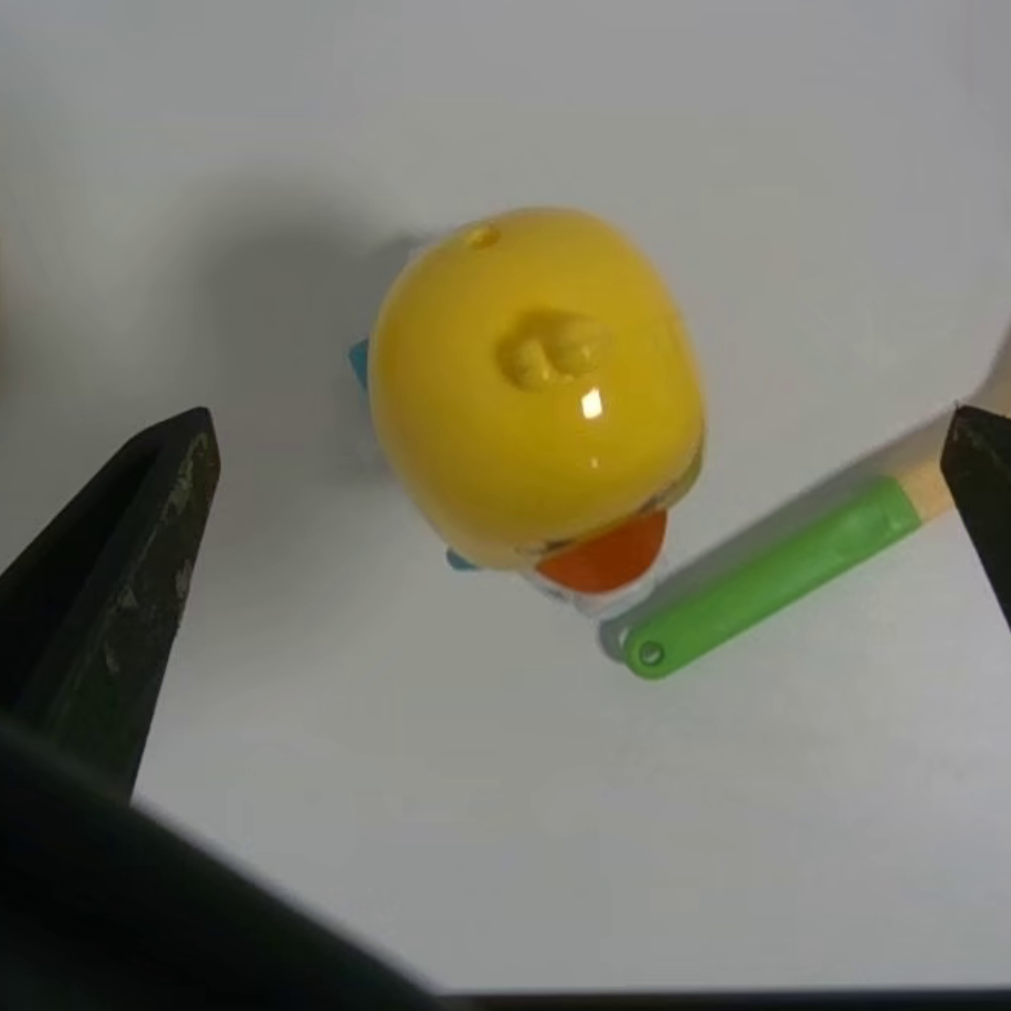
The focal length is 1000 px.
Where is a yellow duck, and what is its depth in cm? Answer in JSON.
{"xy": [533, 383], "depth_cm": 12.7}
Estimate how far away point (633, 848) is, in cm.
25.0
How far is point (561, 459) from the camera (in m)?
0.133
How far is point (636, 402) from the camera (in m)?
0.132
